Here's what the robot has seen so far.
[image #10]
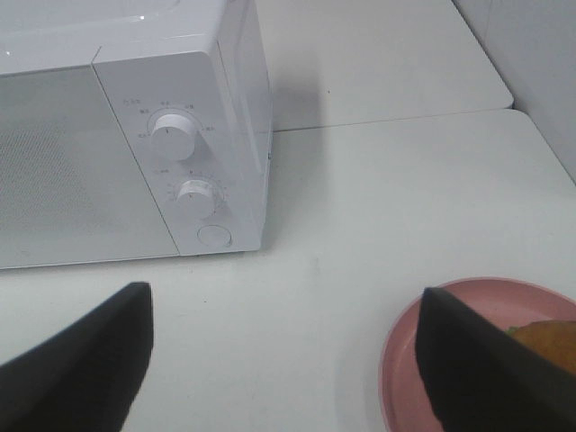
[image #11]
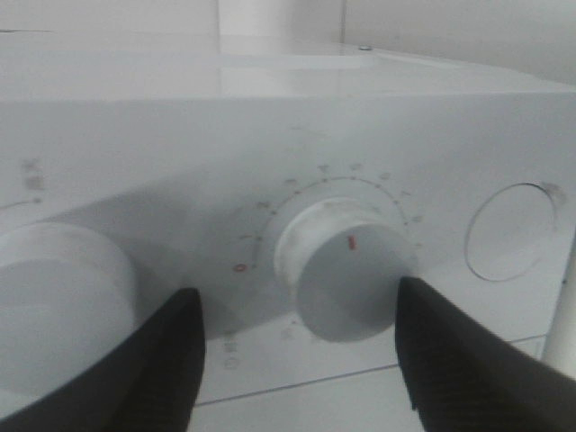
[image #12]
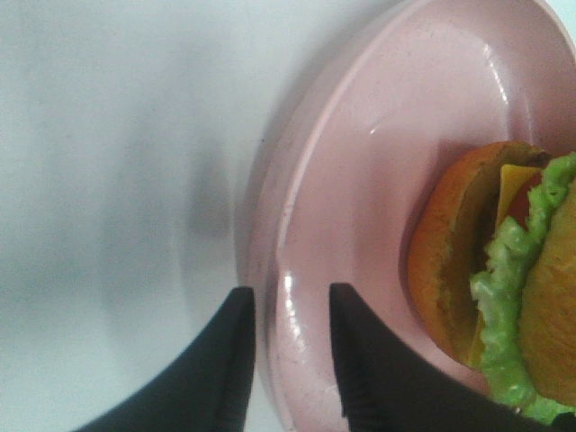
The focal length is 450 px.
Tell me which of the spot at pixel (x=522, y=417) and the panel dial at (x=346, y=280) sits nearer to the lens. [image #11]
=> The closer one is the spot at pixel (x=522, y=417).
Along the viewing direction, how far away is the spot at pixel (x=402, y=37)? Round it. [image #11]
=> Roughly 28 centimetres.
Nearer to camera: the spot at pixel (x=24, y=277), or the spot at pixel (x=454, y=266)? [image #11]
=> Going with the spot at pixel (x=24, y=277).
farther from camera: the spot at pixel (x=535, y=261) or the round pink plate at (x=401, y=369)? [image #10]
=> It would be the spot at pixel (x=535, y=261).
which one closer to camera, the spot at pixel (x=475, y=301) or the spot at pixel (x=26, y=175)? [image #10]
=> The nearer one is the spot at pixel (x=475, y=301).
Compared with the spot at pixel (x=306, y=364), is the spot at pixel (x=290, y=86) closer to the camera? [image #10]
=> no
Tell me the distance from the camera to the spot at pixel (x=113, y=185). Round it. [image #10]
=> It's roughly 43 centimetres from the lens.
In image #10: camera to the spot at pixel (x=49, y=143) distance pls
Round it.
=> Its depth is about 39 centimetres.
